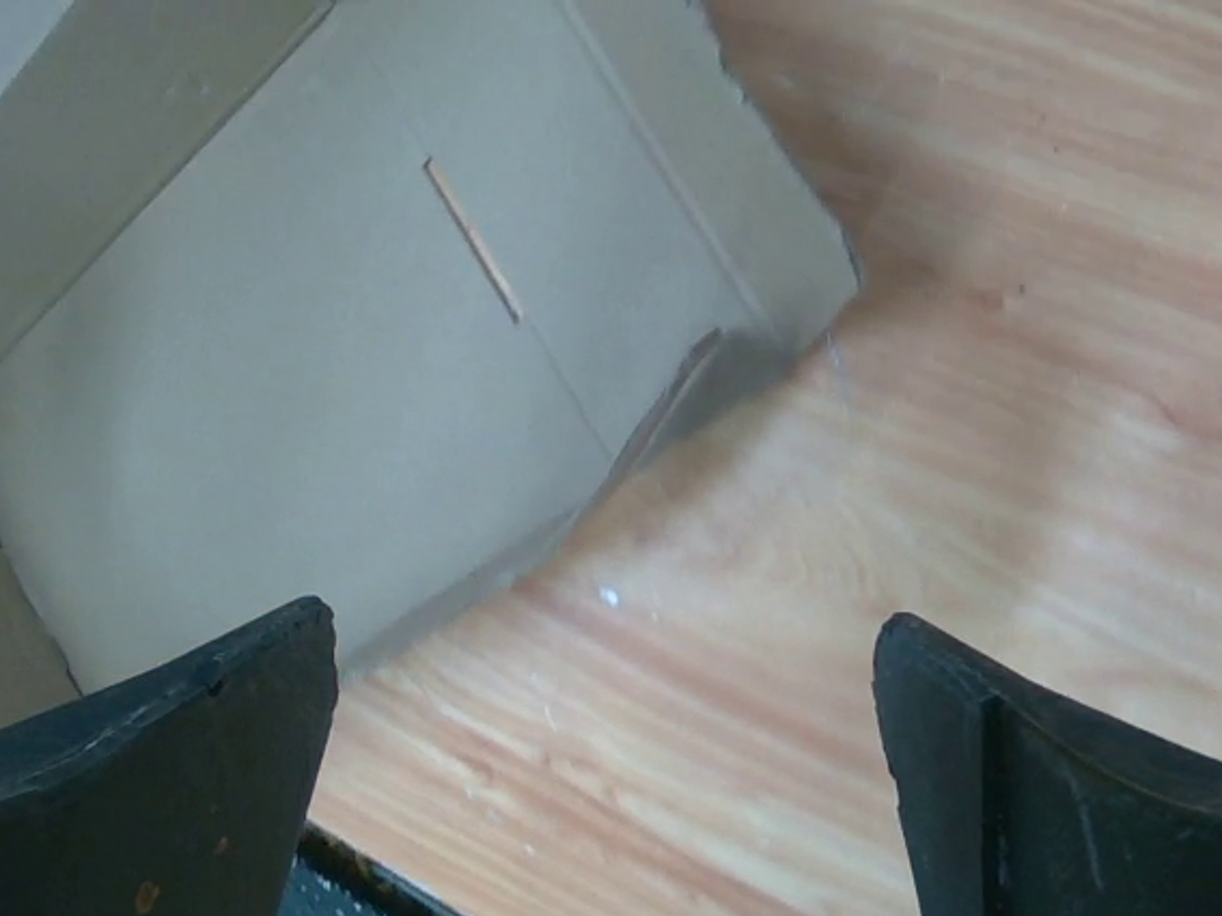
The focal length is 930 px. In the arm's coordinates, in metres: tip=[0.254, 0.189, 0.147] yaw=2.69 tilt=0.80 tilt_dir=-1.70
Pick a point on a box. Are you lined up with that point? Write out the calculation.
Box: pixel (322, 274)
Where the gripper would land if lowered straight down: (767, 518)
Offset right in the image ≈ -0.153 m
Offset up in the image ≈ 0.079 m
Image right, in the arm's axes = (cos(yaw), sin(yaw)) = (cos(2.69), sin(2.69)) = (-0.900, 0.436)
Image up, in the arm's axes = (-sin(yaw), cos(yaw)) = (-0.436, -0.900)
Move = offset right × image right + offset up × image up = -0.153 × (-0.900, 0.436) + 0.079 × (-0.436, -0.900) = (0.103, -0.138) m
Target = tip + move = (0.254, 0.189) + (0.103, -0.138) = (0.357, 0.051) m
Length of the move = √(0.103² + (-0.138)²) = 0.172 m
Lined up (within 0.02 m)? 0.172 ≥ 0.02, so no
